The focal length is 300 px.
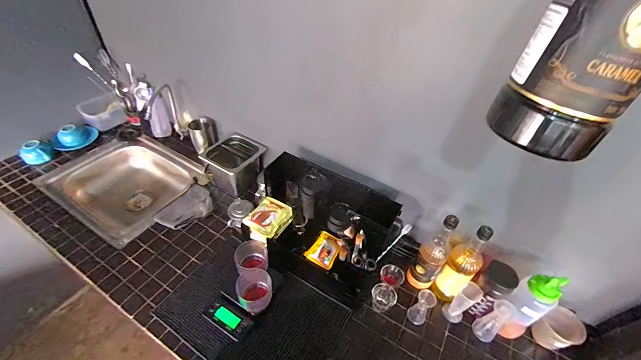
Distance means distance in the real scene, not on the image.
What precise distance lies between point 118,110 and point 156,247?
79.1 cm

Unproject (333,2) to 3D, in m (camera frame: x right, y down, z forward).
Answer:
(0.036, -0.479, 0.805)

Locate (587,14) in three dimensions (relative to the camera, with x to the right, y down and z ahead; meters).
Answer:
(0.147, -0.091, 0.164)

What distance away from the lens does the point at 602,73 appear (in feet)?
0.551

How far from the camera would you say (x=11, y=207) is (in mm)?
1017

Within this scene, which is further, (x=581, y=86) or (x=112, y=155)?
(x=112, y=155)

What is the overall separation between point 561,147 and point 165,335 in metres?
0.886

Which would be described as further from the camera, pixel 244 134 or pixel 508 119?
pixel 244 134

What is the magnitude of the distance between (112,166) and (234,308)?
2.999 ft

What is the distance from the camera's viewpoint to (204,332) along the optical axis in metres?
0.753

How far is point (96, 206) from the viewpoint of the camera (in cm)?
125.0

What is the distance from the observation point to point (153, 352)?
4.679 feet

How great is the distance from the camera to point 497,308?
2.322 ft

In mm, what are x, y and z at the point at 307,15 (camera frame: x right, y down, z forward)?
(-35, -450, 813)

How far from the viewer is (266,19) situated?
0.807m

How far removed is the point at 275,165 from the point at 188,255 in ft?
1.268

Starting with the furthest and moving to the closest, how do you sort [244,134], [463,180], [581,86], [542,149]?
[244,134], [463,180], [542,149], [581,86]

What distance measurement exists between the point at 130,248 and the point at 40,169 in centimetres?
60.8

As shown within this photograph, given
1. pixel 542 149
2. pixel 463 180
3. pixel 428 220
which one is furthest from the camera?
pixel 428 220

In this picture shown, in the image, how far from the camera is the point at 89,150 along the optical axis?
1243 millimetres

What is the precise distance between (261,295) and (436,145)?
0.590 meters

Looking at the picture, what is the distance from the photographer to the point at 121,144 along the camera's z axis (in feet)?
4.223

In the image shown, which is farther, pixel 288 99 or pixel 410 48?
pixel 288 99
